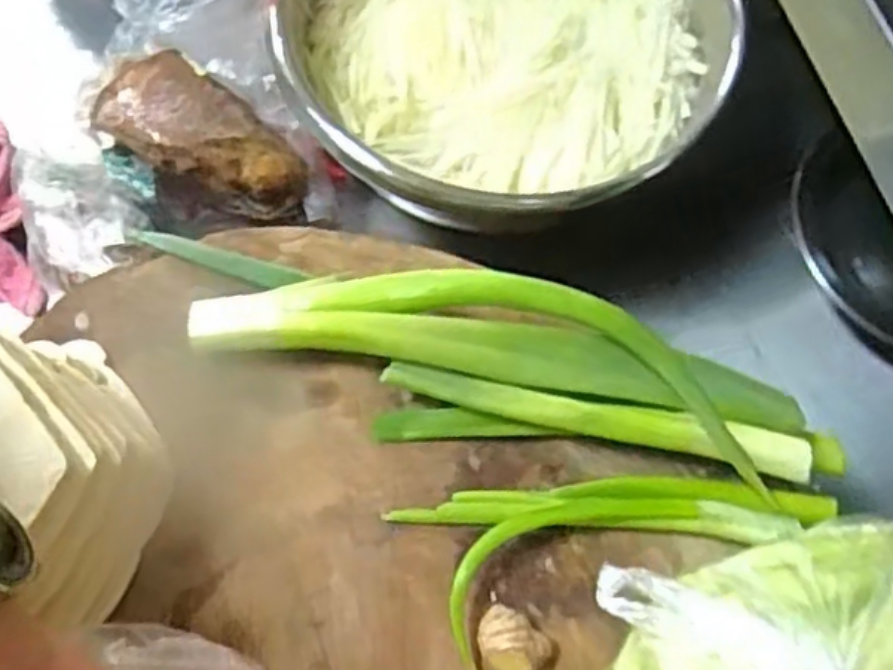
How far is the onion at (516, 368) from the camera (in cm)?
39.1
